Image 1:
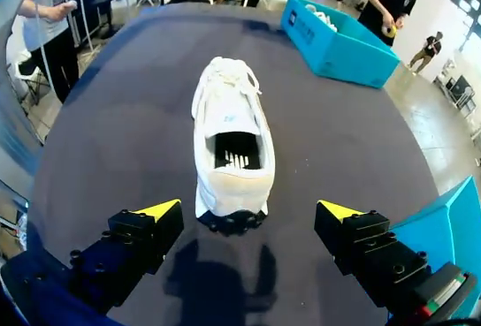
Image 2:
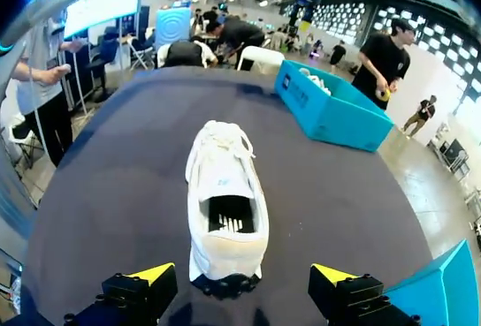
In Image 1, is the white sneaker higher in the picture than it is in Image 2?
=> Yes
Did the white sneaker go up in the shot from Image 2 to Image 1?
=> Yes
